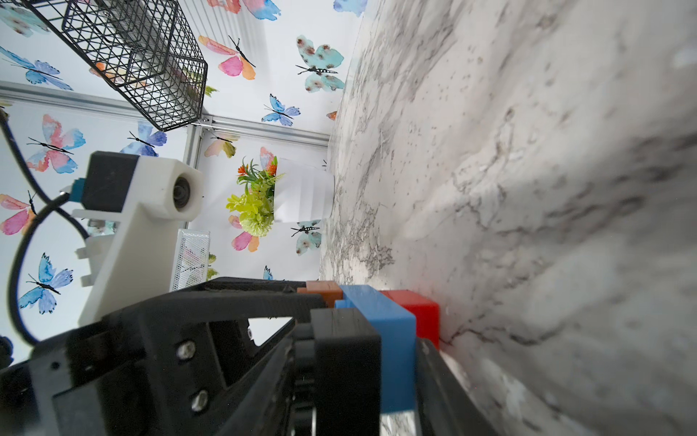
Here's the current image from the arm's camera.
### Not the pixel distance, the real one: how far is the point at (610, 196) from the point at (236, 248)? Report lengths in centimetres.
They're about 77.5 cm apart.

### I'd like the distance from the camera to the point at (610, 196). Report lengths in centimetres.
Around 5.3 cm.

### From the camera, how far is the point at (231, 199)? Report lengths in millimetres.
Maybe 395 mm.

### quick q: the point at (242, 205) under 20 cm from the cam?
no

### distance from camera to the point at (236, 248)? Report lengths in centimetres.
The point at (236, 248) sits about 71.6 cm away.

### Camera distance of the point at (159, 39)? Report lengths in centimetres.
Looks like 34.4 cm.

